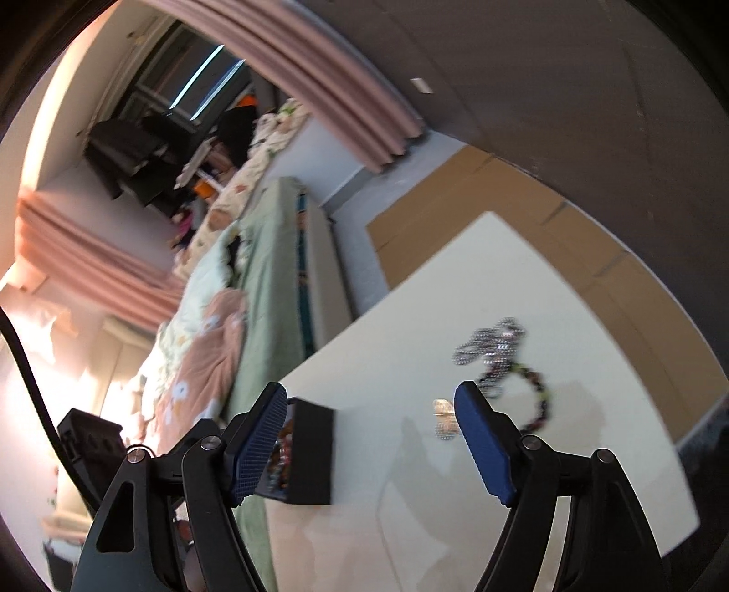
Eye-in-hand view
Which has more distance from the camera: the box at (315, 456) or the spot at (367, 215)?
spot at (367, 215)
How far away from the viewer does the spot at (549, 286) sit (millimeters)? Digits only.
198
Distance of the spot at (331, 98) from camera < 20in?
No.
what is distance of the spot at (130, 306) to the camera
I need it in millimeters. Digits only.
1640
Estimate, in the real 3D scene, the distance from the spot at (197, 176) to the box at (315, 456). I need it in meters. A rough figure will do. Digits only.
1.94
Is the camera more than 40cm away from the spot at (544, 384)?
No.
